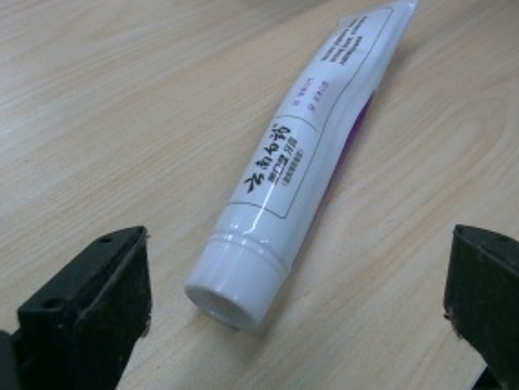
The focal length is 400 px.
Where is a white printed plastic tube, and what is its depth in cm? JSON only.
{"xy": [261, 230], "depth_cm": 12.4}
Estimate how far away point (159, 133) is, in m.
0.181
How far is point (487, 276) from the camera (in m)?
0.081
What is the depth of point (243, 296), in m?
0.116
